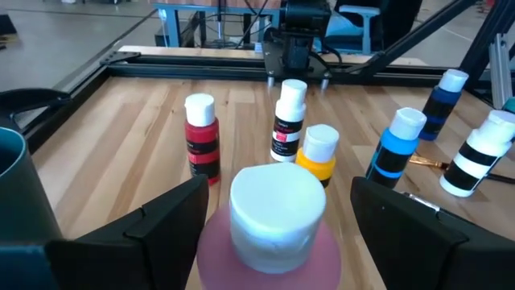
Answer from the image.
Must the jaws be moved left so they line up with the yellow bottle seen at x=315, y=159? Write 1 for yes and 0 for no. 0
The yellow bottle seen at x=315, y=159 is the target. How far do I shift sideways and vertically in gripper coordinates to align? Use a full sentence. The alignment correction needed for the yellow bottle seen at x=315, y=159 in gripper coordinates is 0.036 meters to the right and 0.027 meters down.
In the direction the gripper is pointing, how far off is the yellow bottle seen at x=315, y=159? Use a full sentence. Depth-wise, along the approach, the yellow bottle seen at x=315, y=159 lies in front of the fingers by 0.101 meters.
